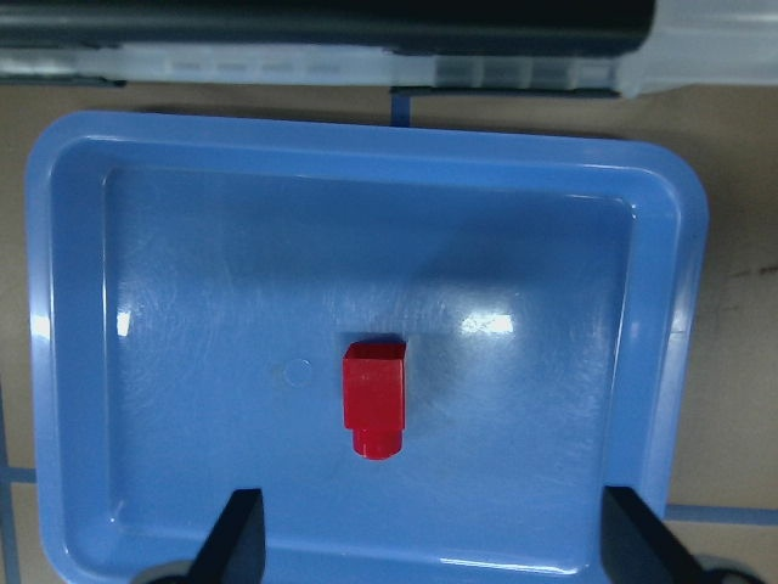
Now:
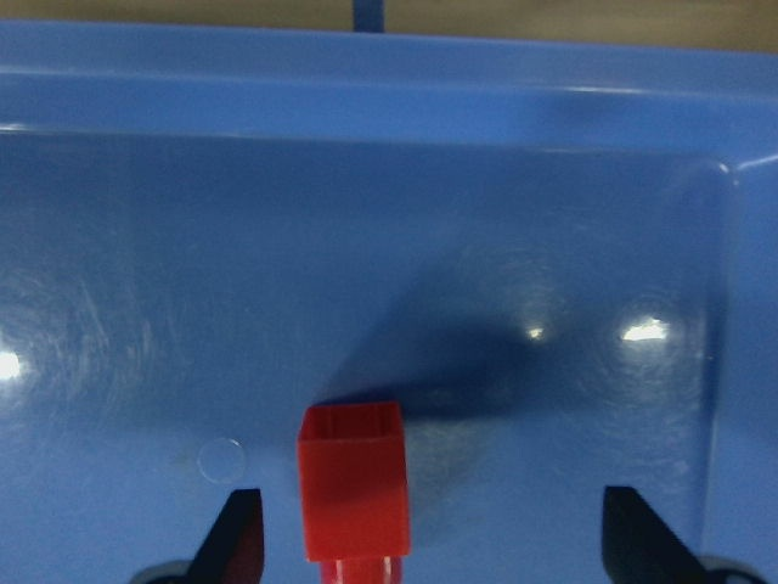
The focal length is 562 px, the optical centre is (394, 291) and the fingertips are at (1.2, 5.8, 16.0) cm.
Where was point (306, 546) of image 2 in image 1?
[345, 420]
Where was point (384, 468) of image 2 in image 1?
[392, 377]
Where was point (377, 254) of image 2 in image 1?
[398, 252]
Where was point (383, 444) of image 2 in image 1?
[393, 364]
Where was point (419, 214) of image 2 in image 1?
[427, 228]
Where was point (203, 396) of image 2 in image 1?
[289, 332]
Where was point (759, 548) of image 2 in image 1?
[634, 453]
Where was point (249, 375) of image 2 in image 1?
[317, 322]
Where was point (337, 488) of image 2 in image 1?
[364, 387]
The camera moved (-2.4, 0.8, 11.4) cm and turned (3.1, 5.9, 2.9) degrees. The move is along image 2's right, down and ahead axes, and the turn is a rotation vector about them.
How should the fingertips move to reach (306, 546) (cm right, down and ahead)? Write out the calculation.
In image 1: (345, 420)
Lens distortion: small
Corrected for the turn = (345, 420) rotated by (-3.1, -5.9, -2.9) degrees = (292, 458)
Disparity in y = 458 − 546 = -88 px
Pixels from centre = 458 − 291 = 167 px
Depth = (focal length × move down − pixels from centre × move ahead) / disparity = (562 × 0.8 − 167 × 11.4) / (-88) = (449.6 − 1903.8) / (-88) = -1454.2 / (-88) = 16.5 cm
Right of the camera = (x − centre x) × depth / focal length = (306 − 394) × 16.5 / 562 = -2.6 cm
Down from the camera = (y − centre y) × depth / focal length = (546 − 291) × 16.5 / 562 = 7.5 cm
Offset = (right, down, depth) − fingertips = (-2.6, 7.5, 16.5) − (1.2, 5.8, 16.0) = (-3.8, 1.7, 0.5) cm
Would closing now pinch that exact spot? maybe
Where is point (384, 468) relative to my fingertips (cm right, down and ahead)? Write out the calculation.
In image 1: (392, 377)
Lens distortion: small
Corrected for the turn = (392, 377) rotated by (-3.1, -5.9, -2.9) degrees = (339, 410)
Disparity in y = 410 − 468 = -58 px
Pixels from centre = 410 − 291 = 119 px
Depth = (focal length × move down − pixels from centre × move ahead) / disparity = (562 × 0.8 − 119 × 11.4) / (-58) = (449.6 − 1356.6) / (-58) = -907 / (-58) = 15.6 cm
Right of the camera = (x − centre x) × depth / focal length = (384 − 394) × 15.6 / 562 = -0.3 cm
Down from the camera = (y − centre y) × depth / focal length = (468 − 291) × 15.6 / 562 = 4.9 cm
Offset = (right, down, depth) − fingertips = (-0.3, 4.9, 15.6) − (1.2, 5.8, 16.0) = (-1.5, -0.9, -0.4) cm
Would closing now pinch that exact spot? yes
